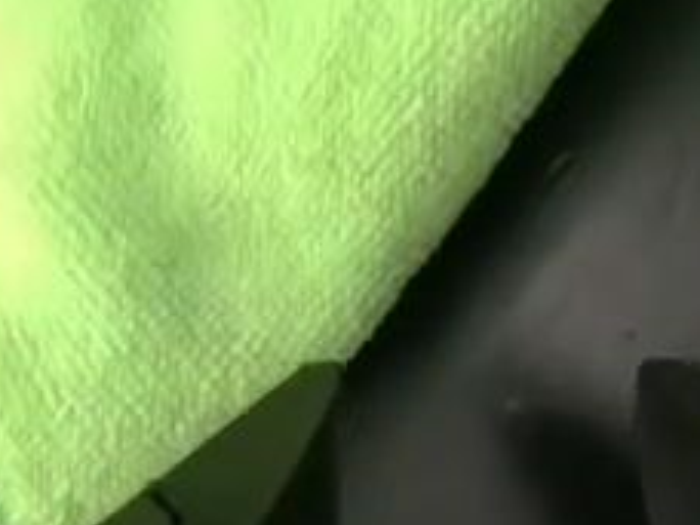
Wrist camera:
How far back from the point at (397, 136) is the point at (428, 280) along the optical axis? 2.0 cm
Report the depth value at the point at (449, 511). 12.6 cm
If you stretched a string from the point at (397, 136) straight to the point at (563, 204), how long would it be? 2.5 cm
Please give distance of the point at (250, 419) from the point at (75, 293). 4.5 cm
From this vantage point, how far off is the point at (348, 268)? 11.7 cm
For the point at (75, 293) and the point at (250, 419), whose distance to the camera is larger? The point at (75, 293)
